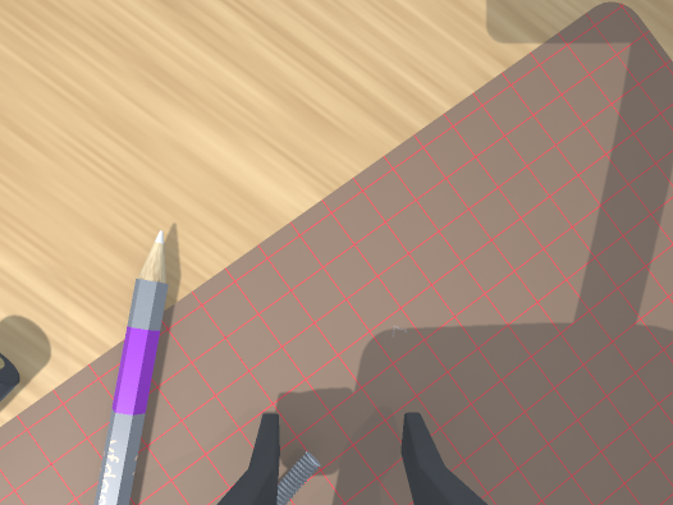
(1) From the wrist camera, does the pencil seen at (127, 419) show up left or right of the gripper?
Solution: left
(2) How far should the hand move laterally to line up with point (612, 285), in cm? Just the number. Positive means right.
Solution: 8.9
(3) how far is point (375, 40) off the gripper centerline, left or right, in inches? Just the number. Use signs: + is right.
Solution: 0.5
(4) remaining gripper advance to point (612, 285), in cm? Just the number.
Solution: 3.1
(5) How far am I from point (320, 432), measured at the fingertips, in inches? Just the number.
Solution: 0.3
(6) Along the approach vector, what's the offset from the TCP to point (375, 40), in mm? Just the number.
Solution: 65
